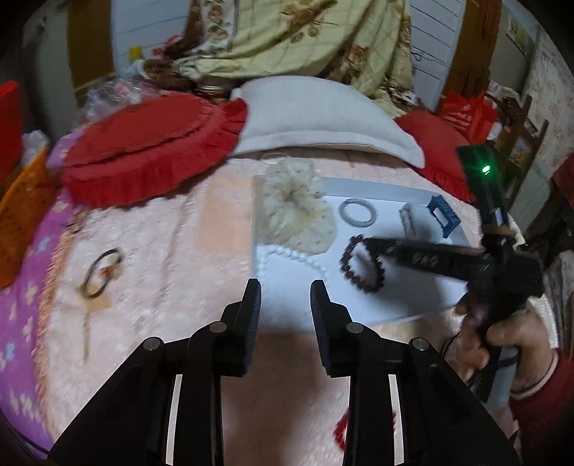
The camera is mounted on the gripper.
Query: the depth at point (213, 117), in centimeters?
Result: 32.3 cm
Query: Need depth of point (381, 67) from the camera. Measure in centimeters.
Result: 66.5 cm
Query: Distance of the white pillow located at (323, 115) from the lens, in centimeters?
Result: 34.8 cm
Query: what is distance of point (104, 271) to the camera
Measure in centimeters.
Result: 21.1 cm
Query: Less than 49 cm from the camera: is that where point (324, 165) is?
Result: Yes
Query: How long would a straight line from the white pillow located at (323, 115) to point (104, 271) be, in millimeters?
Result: 418 mm
